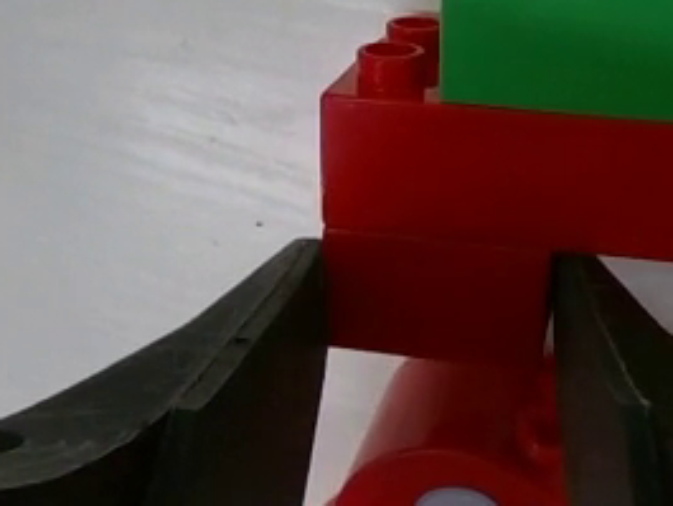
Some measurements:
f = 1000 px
Compute the depth of the point at (95, 260) in camera coordinates. Answer: 0.196 m
Give the depth of the red lego at (438, 293) relative to the camera. Answer: 0.139 m
If you stretched a string from the red lego at (438, 293) straight to the point at (26, 82), how long would it be? Answer: 0.089 m
